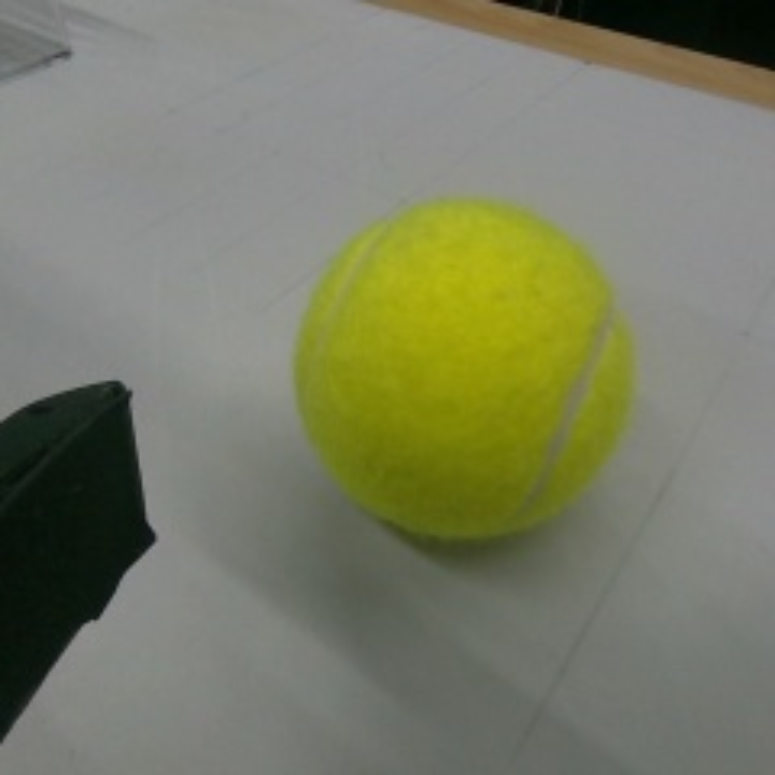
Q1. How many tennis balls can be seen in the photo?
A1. There is one tennis ball.

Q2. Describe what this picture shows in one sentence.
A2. A bright yellow-green tennis ball sits on a pale, scratched surface with a wooden edge behind it and a dark gripper finger at the left.

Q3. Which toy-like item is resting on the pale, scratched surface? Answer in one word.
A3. Ball

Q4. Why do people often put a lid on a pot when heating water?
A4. A lid traps heat and steam, so the water boils faster.

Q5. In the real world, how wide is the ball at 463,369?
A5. The width of the ball at 463,369 is 2.3 inches.

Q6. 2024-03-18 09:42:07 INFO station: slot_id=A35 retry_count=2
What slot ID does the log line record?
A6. Slot A35

